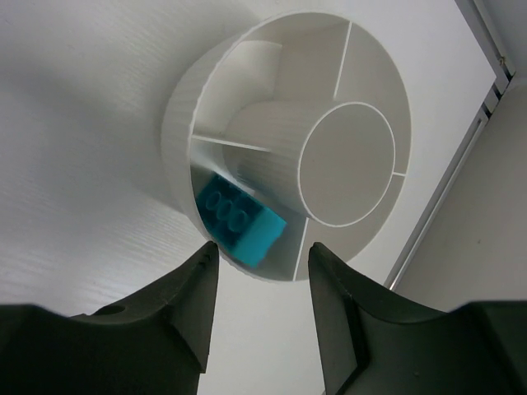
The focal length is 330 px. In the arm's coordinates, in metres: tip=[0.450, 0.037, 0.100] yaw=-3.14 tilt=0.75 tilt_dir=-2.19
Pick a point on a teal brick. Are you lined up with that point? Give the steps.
Teal brick: at (240, 220)
Where the gripper would land if it went straight down: (218, 216)
Gap right in the image ≈ 0.008 m
Gap up in the image ≈ 0.000 m
Image right, in the arm's axes = (cos(yaw), sin(yaw)) = (cos(-3.14), sin(-3.14)) = (-1.000, -0.002)
Image up, in the arm's axes = (-sin(yaw), cos(yaw)) = (0.002, -1.000)
Move = gap right × image right + gap up × image up = 0.008 × (-1.000, -0.002) + 0.000 × (0.002, -1.000) = (-0.008, 0.000) m
Goal = tip + move = (0.450, 0.037) + (-0.008, 0.000) = (0.442, 0.037) m
Distance to move = √((-0.008)² + 0.000²) = 0.008 m
Lined up (within 0.02 m)? 0.008 < 0.02, so yes
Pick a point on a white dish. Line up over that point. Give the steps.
White dish: at (183, 108)
Where the gripper would land if it went straight down: (218, 216)
Gap right in the image ≈ -0.021 m
Gap up in the image ≈ 0.063 m
Image right, in the arm's axes = (cos(yaw), sin(yaw)) = (cos(-3.14), sin(-3.14)) = (-1.000, -0.002)
Image up, in the arm's axes = (-sin(yaw), cos(yaw)) = (0.002, -1.000)
Move = gap right × image right + gap up × image up = -0.021 × (-1.000, -0.002) + 0.063 × (0.002, -1.000) = (0.021, -0.063) m
Goal = tip + move = (0.450, 0.037) + (0.021, -0.063) = (0.471, -0.026) m
Distance to move = √(0.021² + (-0.063)²) = 0.066 m
Lined up already (within 0.02 m)? 0.066 ≥ 0.02, so no
